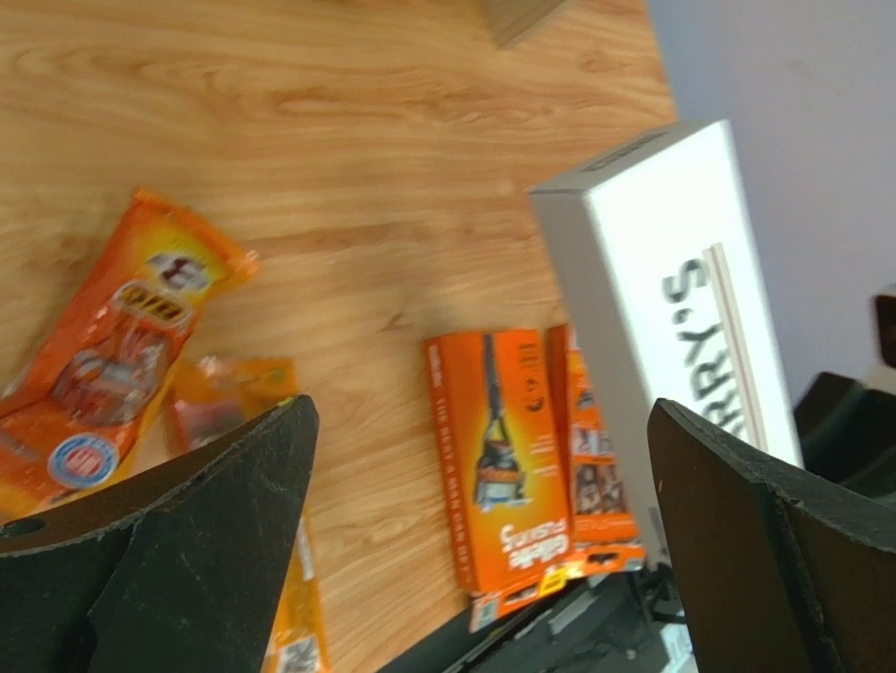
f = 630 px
Which half of the frame is the better place to drop a tool that must not touch the narrow orange BIC blister pack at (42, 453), left or right?
1: left 2: right

2: right

Would shifting the gripper slightly leftward, as seen by the camera, bring it nearer to the narrow orange BIC blister pack?
1: yes 2: no

1: yes

